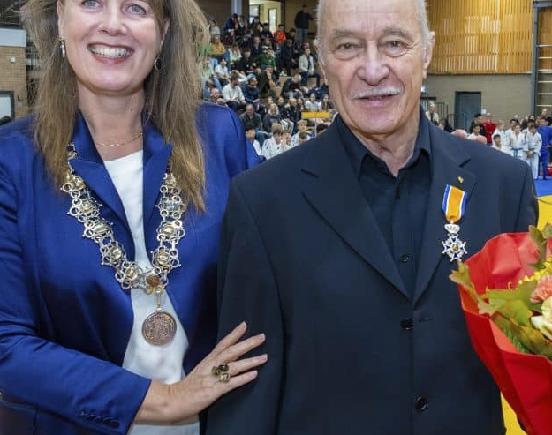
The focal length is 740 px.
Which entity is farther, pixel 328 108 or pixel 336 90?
pixel 328 108

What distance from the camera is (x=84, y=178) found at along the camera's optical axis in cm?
182

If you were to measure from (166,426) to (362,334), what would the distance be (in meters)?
0.61

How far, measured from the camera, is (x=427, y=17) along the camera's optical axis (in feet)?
5.64

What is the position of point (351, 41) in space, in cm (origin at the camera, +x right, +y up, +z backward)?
(17, 39, -162)

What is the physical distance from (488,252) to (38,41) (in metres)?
1.30

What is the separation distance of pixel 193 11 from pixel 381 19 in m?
0.63

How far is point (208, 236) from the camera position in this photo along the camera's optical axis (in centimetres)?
188

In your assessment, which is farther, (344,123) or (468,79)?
(468,79)

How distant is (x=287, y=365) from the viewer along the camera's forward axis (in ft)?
5.33

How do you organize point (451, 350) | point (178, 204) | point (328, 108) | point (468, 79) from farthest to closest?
point (468, 79) → point (328, 108) → point (178, 204) → point (451, 350)

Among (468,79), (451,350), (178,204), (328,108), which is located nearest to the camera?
(451,350)

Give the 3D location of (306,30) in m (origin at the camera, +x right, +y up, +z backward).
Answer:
(1.13, 7.08, -27.85)

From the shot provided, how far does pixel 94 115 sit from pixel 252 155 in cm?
46

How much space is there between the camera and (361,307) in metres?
1.56

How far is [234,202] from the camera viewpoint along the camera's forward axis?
1.64 m

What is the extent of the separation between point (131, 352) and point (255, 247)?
1.54 ft

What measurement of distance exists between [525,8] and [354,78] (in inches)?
1029

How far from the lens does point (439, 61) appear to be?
2732 cm

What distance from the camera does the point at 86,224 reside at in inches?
70.4

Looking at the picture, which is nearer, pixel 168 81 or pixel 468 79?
pixel 168 81

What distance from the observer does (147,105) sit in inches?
79.6

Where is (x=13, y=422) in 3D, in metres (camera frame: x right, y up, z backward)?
(-0.62, -0.49, -1.78)
